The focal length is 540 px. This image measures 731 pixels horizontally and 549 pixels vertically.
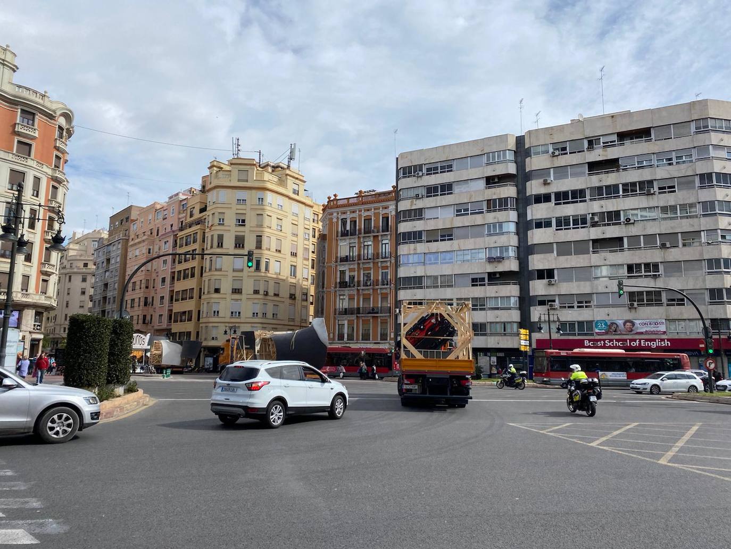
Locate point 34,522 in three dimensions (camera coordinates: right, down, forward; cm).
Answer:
(-314, 235, 517)

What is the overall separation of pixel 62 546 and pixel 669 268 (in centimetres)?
5209

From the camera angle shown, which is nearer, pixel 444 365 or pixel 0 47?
pixel 444 365

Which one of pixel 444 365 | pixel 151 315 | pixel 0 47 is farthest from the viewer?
pixel 151 315

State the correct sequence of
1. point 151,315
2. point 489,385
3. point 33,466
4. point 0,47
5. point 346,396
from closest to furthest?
point 33,466 → point 346,396 → point 489,385 → point 0,47 → point 151,315

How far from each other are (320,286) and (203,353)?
16.0 meters

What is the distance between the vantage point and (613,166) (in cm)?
5166

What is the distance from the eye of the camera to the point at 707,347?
2909 centimetres

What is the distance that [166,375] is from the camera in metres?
43.7

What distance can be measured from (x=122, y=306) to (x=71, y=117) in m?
40.4

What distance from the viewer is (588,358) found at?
39.8m

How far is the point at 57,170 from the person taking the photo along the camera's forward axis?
156 ft

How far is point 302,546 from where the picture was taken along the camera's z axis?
15.3ft

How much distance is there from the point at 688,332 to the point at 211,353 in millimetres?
49466

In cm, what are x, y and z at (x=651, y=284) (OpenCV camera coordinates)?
(2515, 84, 4791)

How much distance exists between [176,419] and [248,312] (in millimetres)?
51562

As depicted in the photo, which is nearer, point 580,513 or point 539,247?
point 580,513

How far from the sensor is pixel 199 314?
223 ft

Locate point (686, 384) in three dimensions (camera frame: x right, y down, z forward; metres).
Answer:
(19.66, 6.72, 33.41)

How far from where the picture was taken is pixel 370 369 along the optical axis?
47.7 m

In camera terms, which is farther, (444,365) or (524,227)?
(524,227)

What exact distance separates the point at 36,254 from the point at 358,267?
31.5m

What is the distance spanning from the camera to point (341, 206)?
64625 millimetres
